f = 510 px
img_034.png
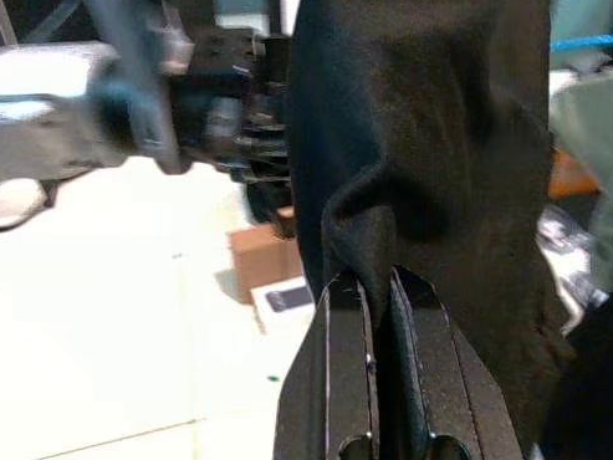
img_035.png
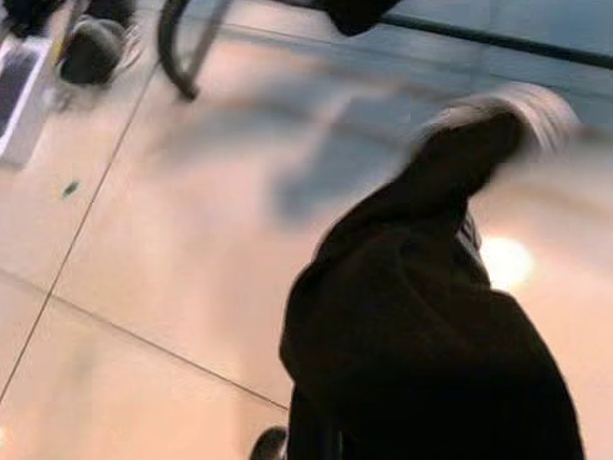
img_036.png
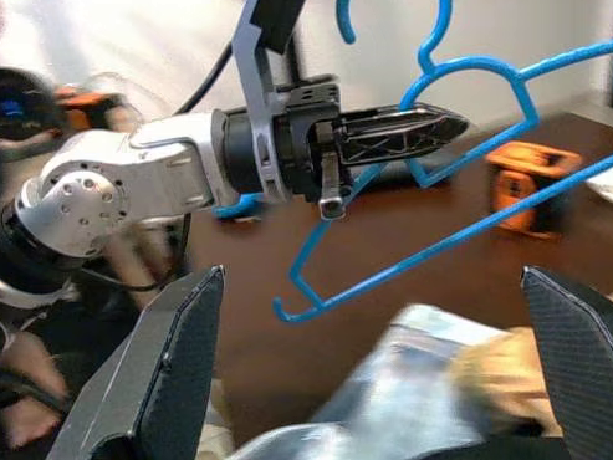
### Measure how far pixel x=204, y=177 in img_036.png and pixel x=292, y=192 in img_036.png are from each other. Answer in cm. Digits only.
5

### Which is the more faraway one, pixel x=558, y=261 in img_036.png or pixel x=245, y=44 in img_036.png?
pixel x=558, y=261 in img_036.png

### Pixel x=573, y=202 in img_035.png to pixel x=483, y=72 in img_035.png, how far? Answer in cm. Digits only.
23

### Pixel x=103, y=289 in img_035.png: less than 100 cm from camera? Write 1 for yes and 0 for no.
1

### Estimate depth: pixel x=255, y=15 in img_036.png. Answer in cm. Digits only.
24

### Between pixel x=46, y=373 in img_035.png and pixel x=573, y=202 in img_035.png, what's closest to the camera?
pixel x=573, y=202 in img_035.png

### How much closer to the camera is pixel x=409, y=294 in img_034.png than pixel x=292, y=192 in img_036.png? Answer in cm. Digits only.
19

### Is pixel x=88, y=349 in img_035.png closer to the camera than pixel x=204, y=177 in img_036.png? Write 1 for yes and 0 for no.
0

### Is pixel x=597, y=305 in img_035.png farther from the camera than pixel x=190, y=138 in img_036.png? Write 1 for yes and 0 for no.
1

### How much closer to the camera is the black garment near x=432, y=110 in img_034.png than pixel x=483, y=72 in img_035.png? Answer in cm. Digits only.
61

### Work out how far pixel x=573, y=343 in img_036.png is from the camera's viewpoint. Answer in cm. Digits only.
9

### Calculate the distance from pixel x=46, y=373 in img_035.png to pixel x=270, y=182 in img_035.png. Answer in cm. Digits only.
48

